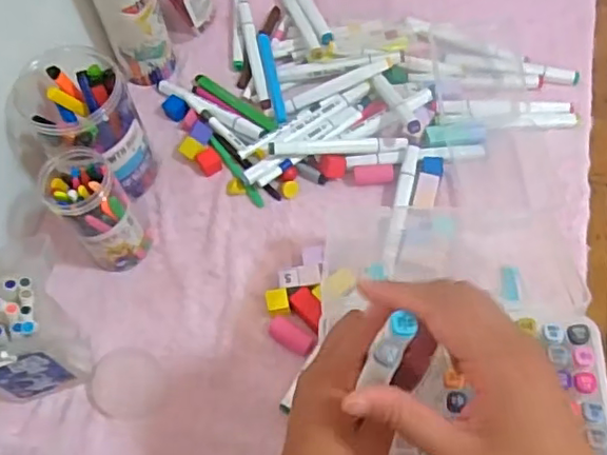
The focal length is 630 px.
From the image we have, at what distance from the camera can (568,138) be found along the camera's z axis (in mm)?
676

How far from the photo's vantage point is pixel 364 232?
0.62m

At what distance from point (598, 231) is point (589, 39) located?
54.3 centimetres

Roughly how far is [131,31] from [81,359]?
1.139 feet

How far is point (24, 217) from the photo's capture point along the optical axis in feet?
2.03

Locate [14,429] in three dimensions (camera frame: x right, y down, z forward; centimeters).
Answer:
(-25.8, 18.0, 55.9)

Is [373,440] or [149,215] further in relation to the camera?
[149,215]

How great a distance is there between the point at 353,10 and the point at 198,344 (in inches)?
18.60

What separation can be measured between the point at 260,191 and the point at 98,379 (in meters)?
0.24

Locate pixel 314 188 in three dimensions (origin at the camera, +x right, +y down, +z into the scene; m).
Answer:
(0.012, -0.041, 0.656)

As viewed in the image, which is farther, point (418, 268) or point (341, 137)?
point (341, 137)

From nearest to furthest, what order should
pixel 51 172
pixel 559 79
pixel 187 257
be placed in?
1. pixel 51 172
2. pixel 187 257
3. pixel 559 79

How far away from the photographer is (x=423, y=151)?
64.9cm

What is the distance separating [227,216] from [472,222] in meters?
0.25

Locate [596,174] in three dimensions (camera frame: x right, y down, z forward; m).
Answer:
(0.592, -0.107, 1.265)

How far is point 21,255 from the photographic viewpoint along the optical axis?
0.62m

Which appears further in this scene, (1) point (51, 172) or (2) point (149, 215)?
(2) point (149, 215)

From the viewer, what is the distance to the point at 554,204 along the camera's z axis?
2.084ft

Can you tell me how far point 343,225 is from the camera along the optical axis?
0.63m

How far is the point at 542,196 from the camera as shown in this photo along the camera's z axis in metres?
0.64

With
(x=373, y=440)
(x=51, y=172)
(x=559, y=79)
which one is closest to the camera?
(x=373, y=440)

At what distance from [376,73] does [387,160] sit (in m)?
0.11

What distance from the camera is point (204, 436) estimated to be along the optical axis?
1.775ft
